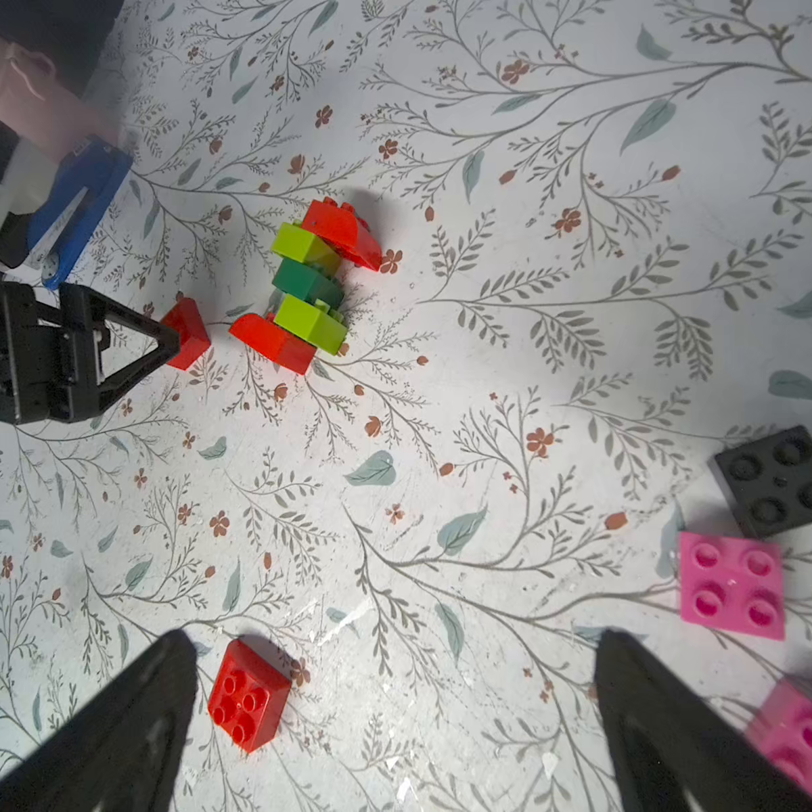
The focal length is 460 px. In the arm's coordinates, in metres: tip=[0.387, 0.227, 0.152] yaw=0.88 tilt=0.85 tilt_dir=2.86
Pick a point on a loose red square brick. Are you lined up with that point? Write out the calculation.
Loose red square brick: at (248, 695)
Where the gripper would land if it went straight down: (525, 596)
Offset right in the image ≈ -0.147 m
Offset up in the image ≈ -0.051 m
Image right, in the arm's axes = (cos(yaw), sin(yaw)) = (cos(0.88), sin(0.88)) = (0.637, 0.771)
Image up, in the arm's axes = (-sin(yaw), cos(yaw)) = (-0.771, 0.637)
Move = offset right * image right + offset up * image up = -0.147 * (0.637, 0.771) + (-0.051) * (-0.771, 0.637) = (-0.054, -0.146) m
Target = tip + move = (0.387, 0.227) + (-0.054, -0.146) = (0.333, 0.081) m
Length of the move = sqrt((-0.054)^2 + (-0.146)^2) = 0.156 m
Lined up (within 0.02 m)? 0.156 >= 0.02, so no
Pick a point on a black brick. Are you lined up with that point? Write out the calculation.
Black brick: at (781, 482)
Where the gripper would land if it went straight down: (525, 596)
Offset right in the image ≈ 0.102 m
Offset up in the image ≈ 0.043 m
Image right, in the arm's axes = (cos(yaw), sin(yaw)) = (cos(0.88), sin(0.88)) = (0.637, 0.771)
Image up, in the arm's axes = (-sin(yaw), cos(yaw)) = (-0.771, 0.637)
Move = offset right * image right + offset up * image up = 0.102 * (0.637, 0.771) + 0.043 * (-0.771, 0.637) = (0.032, 0.106) m
Target = tip + move = (0.387, 0.227) + (0.032, 0.106) = (0.419, 0.333) m
Length of the move = sqrt(0.032^2 + 0.106^2) = 0.111 m
Lined up (within 0.02 m)? 0.111 >= 0.02, so no
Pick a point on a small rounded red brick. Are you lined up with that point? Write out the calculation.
Small rounded red brick: at (187, 342)
Where the gripper would land if it went straight down: (525, 596)
Offset right in the image ≈ -0.234 m
Offset up in the image ≈ 0.157 m
Image right, in the arm's axes = (cos(yaw), sin(yaw)) = (cos(0.88), sin(0.88)) = (0.637, 0.771)
Image up, in the arm's axes = (-sin(yaw), cos(yaw)) = (-0.771, 0.637)
Move = offset right * image right + offset up * image up = -0.234 * (0.637, 0.771) + 0.157 * (-0.771, 0.637) = (-0.270, -0.080) m
Target = tip + move = (0.387, 0.227) + (-0.270, -0.080) = (0.117, 0.147) m
Length of the move = sqrt((-0.270)^2 + (-0.080)^2) = 0.282 m
Lined up (within 0.02 m)? 0.282 >= 0.02, so no
